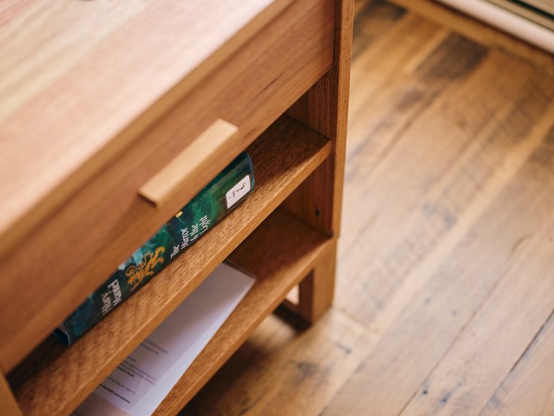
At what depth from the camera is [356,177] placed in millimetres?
1425

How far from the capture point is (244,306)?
104 centimetres

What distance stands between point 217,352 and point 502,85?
2.88ft

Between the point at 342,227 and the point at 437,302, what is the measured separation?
0.69ft

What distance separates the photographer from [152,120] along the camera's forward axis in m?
0.64

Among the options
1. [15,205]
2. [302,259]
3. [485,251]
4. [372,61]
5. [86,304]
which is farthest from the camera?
[372,61]

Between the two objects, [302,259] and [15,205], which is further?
[302,259]

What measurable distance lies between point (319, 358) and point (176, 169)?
0.62m

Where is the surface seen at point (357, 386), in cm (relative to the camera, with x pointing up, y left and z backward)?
(-28, -12, -120)

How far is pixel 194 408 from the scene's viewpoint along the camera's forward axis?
1.17 meters

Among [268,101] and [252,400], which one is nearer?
[268,101]

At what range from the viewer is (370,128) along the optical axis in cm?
149

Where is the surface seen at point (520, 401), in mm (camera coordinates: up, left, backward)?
(-291, -367, -1171)

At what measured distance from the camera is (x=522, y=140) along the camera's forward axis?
4.82ft

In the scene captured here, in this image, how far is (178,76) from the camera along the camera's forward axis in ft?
2.12

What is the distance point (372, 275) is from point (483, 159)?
33cm

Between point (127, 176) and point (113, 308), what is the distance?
0.20 metres

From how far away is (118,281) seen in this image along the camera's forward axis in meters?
0.78

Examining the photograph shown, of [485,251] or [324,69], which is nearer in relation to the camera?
[324,69]

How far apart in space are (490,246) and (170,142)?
0.81m

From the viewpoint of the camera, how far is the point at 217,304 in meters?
1.03

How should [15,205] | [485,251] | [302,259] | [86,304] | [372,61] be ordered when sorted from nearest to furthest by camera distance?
[15,205] < [86,304] < [302,259] < [485,251] < [372,61]

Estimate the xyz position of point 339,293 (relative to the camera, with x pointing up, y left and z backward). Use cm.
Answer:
(-14, -10, -130)
